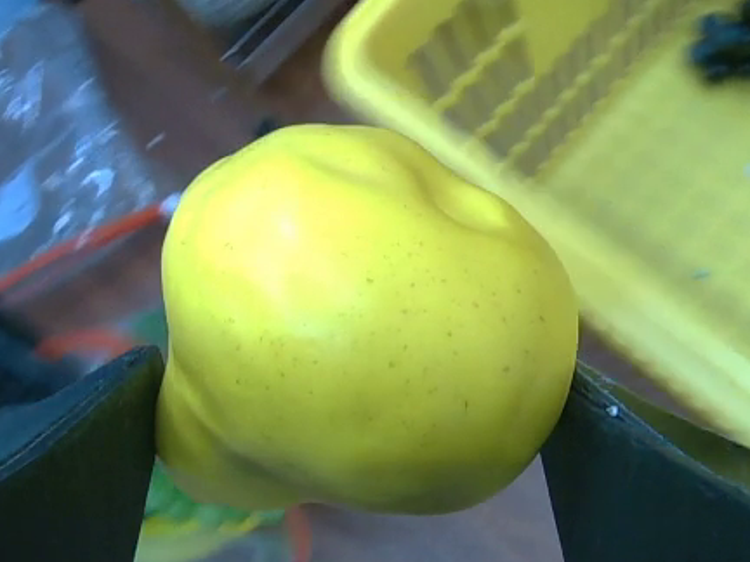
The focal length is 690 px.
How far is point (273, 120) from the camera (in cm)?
53.6
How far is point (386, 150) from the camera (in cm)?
12.0
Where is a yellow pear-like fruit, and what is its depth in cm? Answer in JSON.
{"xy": [368, 316], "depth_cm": 10.1}
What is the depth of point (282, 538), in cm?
44.9
